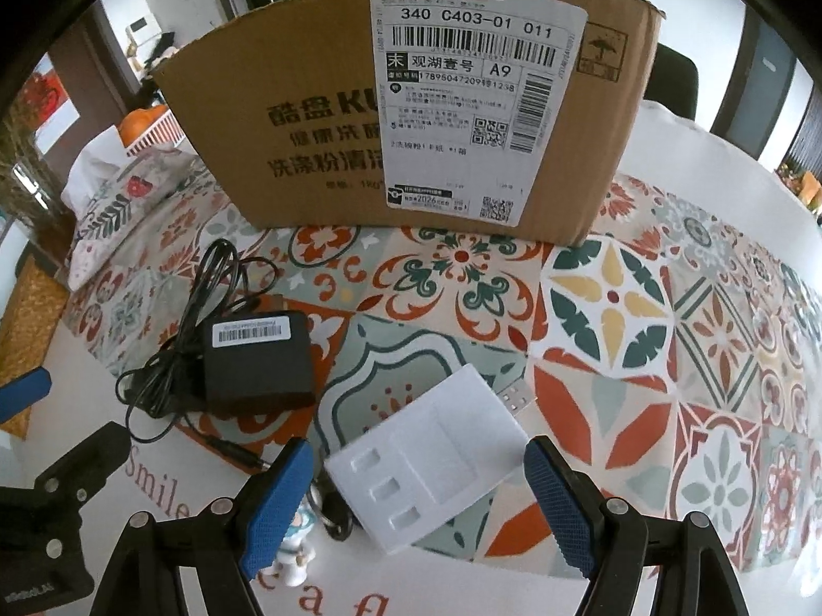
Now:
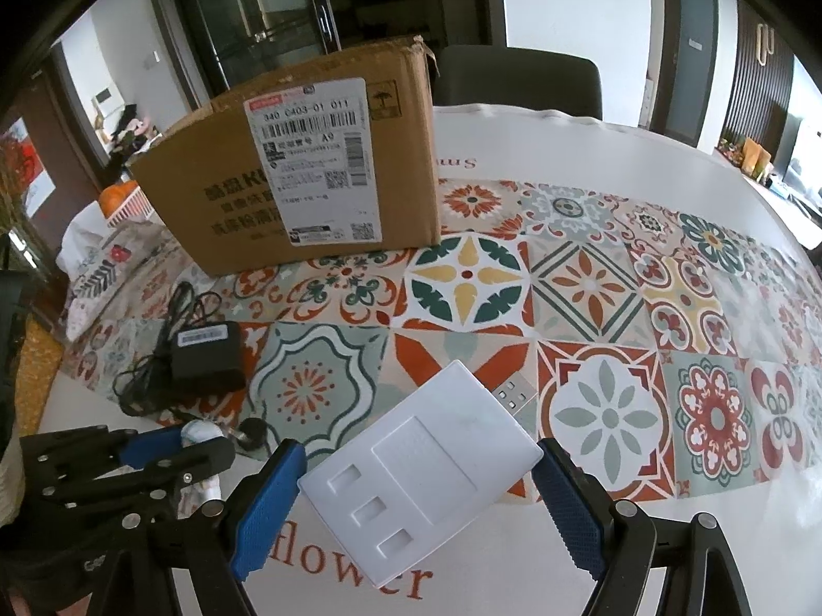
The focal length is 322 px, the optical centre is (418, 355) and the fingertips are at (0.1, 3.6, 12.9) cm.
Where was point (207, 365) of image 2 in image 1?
[260, 382]
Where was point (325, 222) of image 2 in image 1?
[447, 186]
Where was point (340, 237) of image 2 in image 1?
[461, 209]
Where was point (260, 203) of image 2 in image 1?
[355, 140]
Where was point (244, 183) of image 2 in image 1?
[337, 107]
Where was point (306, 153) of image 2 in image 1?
[456, 82]
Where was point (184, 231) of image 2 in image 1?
[225, 165]
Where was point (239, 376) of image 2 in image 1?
[309, 398]
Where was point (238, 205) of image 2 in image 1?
[318, 138]
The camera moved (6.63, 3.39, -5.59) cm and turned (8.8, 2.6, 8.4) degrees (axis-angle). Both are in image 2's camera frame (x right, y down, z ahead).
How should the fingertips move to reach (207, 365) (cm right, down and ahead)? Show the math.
Same point in image 1: (260, 382)
Lens distortion: noticeable, but triangulation still works here
Without the rotation = (260, 382) rotated by (-8.8, -2.6, -8.4) degrees = (246, 459)
Shift in y = 459 - 365 = 94 px
Pixels from centre = 459 - 355 = 104 px
Depth = (focal length * move down - pixels from centre * move ahead) / shift = (322 * 3.39 - 104 * (-5.59)) / 94 = (1091.58 - (-581.36)) / 94 = 1672.94 / 94 = 17.8 cm
Right of the camera: about -13.8 cm
Down from the camera: about 0.7 cm
From the fingertips = (right, down, depth) - fingertips = (-13.8, 0.7, 17.8) - (0.1, 3.6, 12.9) = (-13.9, -2.9, 4.9) cm
Between the fingers? no
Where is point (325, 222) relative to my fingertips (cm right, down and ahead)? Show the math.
Same point in image 1: (447, 186)
Lens distortion: too large to triangulate
Estimated depth: about 21.7 cm
Right of the camera: about -6.9 cm
Down from the camera: about -9.8 cm
From the fingertips = (right, down, depth) - fingertips = (-6.9, -9.8, 21.7) - (0.1, 3.6, 12.9) = (-7.0, -13.4, 8.8) cm
Between the fingers? no
